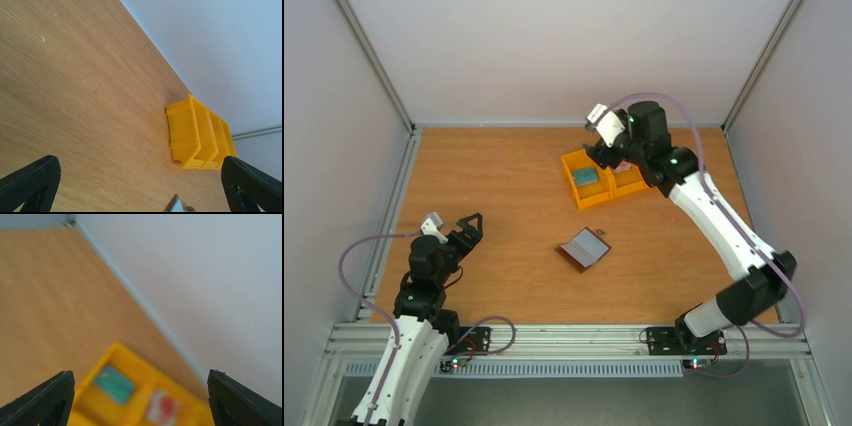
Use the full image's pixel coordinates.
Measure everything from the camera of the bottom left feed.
move to the teal rectangle located at <113, 384> in tool frame	left: 6.3 cm; down: 24.1 cm; forward: 22.5 cm
